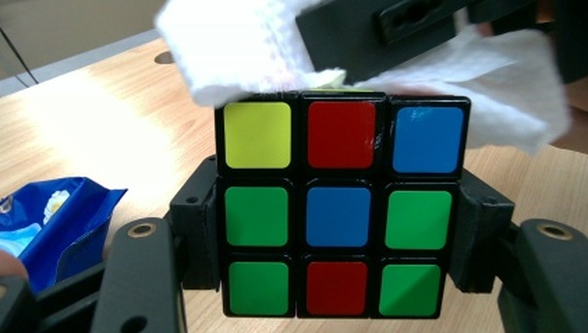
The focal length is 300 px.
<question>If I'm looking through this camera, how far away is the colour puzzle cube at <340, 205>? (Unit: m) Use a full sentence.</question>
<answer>In this image, the depth of the colour puzzle cube at <340, 205> is roughly 0.076 m.</answer>
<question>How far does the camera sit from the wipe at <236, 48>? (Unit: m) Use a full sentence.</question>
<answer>In this image, the depth of the wipe at <236, 48> is roughly 0.087 m.</answer>
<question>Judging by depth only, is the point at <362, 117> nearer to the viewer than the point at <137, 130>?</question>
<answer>Yes</answer>
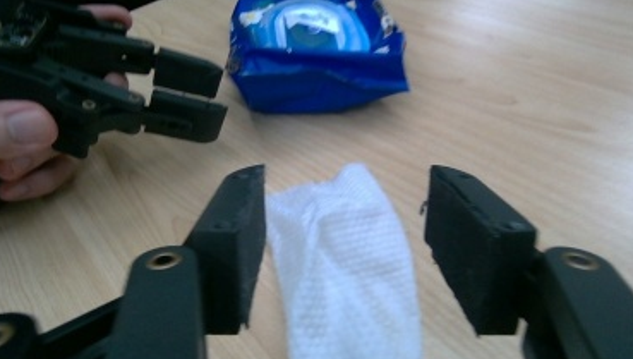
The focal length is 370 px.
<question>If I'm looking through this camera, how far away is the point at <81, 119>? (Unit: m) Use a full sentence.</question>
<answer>In this image, the depth of the point at <81, 119> is roughly 0.163 m.</answer>
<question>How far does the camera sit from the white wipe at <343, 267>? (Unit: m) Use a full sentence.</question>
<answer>In this image, the depth of the white wipe at <343, 267> is roughly 0.179 m.</answer>
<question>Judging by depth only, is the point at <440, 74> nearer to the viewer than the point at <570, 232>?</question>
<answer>No</answer>
